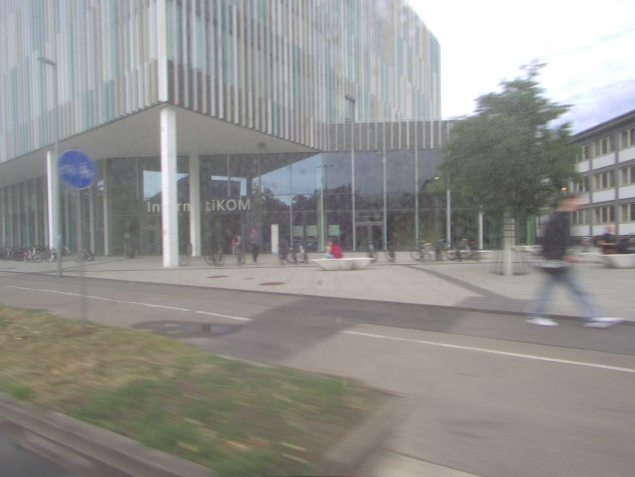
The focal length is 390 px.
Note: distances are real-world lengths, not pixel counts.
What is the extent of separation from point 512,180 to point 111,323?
10.3 metres

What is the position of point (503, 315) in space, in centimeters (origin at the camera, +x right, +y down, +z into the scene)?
(319, 127, 676)

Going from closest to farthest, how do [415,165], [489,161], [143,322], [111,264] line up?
[143,322]
[489,161]
[111,264]
[415,165]

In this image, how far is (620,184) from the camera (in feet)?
120

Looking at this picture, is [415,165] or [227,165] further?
[227,165]

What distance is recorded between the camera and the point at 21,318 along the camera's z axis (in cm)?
741

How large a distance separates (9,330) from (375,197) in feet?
89.8

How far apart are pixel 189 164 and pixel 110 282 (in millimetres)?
22888

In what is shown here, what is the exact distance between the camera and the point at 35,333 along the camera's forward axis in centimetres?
622

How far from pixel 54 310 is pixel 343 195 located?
24.7m

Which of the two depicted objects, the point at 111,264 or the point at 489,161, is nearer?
the point at 489,161

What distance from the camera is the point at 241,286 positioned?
11.4m

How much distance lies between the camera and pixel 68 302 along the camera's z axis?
380 inches

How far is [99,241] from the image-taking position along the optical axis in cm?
3352

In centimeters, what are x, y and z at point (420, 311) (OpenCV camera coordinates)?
(190, 129, 724)

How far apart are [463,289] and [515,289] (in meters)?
1.14

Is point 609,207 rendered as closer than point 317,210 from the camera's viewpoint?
No

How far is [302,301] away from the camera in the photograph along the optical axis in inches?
337

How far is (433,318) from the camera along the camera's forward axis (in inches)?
260

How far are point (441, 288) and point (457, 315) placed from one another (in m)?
3.06

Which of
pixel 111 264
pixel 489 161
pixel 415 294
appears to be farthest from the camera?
pixel 111 264

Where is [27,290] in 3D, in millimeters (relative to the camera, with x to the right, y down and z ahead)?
(-9343, 1613, 12265)

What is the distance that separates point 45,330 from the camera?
20.7 ft
